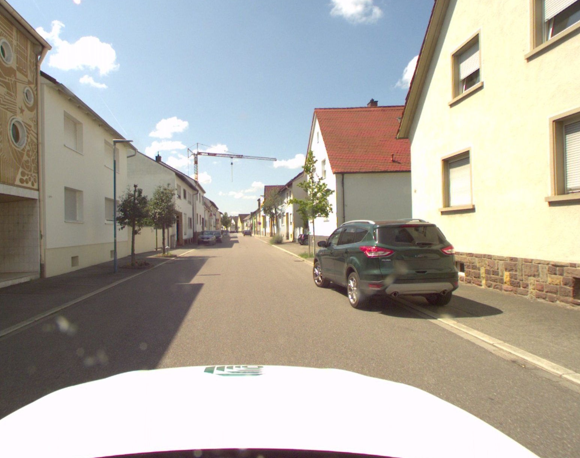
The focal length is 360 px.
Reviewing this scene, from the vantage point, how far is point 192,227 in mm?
42179

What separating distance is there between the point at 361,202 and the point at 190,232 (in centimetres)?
2326

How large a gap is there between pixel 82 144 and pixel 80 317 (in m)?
10.2

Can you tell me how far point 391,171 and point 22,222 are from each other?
18863 millimetres

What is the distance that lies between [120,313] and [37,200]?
6857mm

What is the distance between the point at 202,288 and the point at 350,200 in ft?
47.9

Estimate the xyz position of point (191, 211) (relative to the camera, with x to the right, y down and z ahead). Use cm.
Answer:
(-1187, -206, 4152)

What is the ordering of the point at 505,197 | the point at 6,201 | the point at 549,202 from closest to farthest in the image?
the point at 549,202
the point at 505,197
the point at 6,201

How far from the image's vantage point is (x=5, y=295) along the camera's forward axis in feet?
25.3

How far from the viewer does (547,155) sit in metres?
7.64

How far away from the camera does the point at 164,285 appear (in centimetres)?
1009

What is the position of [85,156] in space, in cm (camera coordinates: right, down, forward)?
(-860, -298, 1395)

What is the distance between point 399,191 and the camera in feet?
74.9

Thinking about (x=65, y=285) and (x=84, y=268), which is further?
(x=84, y=268)

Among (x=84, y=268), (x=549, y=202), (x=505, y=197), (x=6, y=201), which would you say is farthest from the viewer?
(x=84, y=268)

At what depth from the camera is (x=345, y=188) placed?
2245cm

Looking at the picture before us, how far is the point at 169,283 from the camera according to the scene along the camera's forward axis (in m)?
10.3

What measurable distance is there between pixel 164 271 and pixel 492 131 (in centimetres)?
1125

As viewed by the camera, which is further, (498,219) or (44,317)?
(498,219)

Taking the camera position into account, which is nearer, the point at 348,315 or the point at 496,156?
the point at 348,315

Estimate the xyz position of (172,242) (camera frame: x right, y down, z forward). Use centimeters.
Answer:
(-1051, 121, 3050)

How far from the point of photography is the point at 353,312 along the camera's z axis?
6951 mm

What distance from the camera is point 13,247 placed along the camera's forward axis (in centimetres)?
1026
